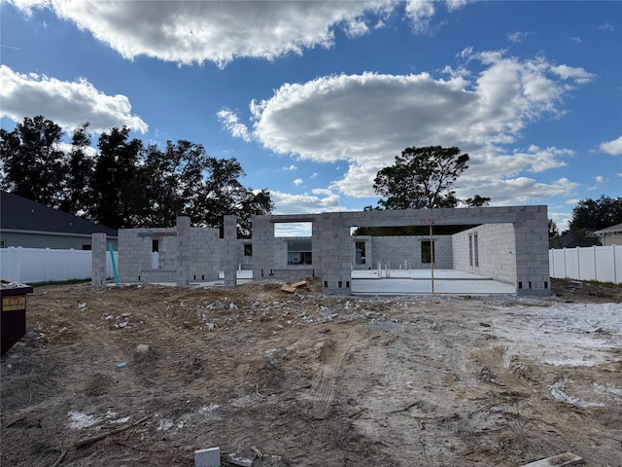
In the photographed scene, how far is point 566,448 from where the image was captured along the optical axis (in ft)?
11.7

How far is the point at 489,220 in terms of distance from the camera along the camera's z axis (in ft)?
46.0

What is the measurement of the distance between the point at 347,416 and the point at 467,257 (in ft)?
79.8

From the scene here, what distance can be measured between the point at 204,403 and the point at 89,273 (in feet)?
70.8

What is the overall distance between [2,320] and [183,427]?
388 cm

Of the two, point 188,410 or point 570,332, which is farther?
point 570,332

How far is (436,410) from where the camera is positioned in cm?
446

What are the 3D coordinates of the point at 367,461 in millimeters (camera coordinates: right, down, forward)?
(470, 1884, 3418)

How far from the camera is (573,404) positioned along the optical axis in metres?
4.48

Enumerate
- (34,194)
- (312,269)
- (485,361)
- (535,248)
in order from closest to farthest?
1. (485,361)
2. (535,248)
3. (312,269)
4. (34,194)

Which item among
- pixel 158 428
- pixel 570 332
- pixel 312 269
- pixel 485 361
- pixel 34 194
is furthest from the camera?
pixel 34 194

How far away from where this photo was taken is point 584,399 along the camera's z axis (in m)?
4.59

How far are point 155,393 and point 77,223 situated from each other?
2691 centimetres

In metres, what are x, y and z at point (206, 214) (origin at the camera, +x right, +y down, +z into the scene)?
(-9.33, -1.69, 36.94)

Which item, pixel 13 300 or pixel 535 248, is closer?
pixel 13 300

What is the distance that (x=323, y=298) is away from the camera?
1298 centimetres

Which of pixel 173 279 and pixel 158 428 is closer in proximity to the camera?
pixel 158 428

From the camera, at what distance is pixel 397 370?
228 inches

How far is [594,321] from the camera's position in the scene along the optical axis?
8.98 m

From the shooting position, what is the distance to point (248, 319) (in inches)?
382

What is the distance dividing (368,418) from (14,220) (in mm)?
25247

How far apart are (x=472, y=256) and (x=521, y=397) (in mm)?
21882

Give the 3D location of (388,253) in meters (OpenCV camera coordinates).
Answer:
(6.01, 1.55, 32.19)
